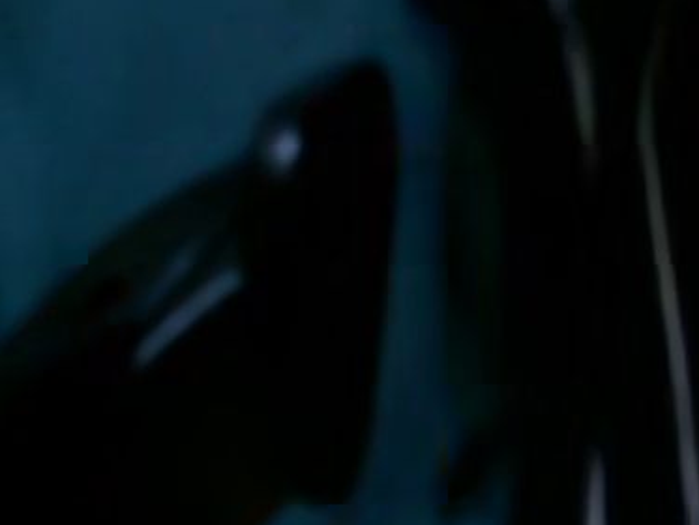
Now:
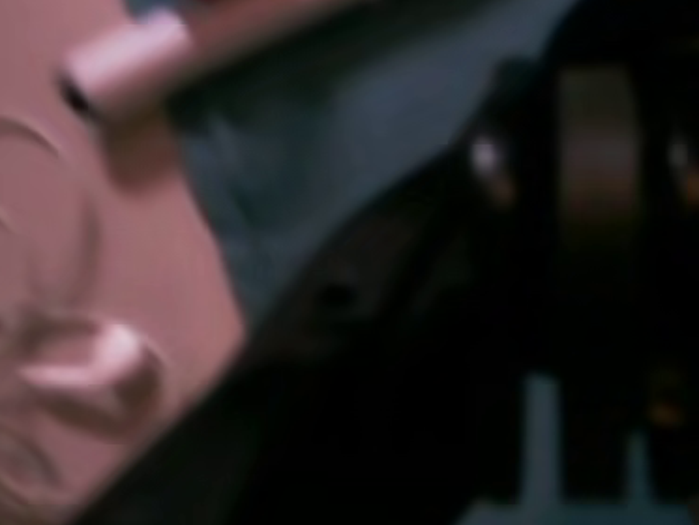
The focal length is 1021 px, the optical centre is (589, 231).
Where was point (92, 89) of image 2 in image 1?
out of view
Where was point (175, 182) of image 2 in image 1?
out of view
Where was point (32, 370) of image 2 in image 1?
out of view
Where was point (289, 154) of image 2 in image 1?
out of view
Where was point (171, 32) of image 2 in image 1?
out of view
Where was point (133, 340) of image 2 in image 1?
out of view
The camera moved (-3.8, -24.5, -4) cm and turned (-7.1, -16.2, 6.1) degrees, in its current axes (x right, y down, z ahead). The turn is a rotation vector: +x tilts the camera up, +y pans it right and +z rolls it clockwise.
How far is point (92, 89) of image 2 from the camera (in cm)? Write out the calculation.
In image 1: out of view, so can't triangulate
Depth by eye ≈ 27.2 cm
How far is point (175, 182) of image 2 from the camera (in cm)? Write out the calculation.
In image 1: out of view, so can't triangulate
Depth by eye ≈ 28.8 cm
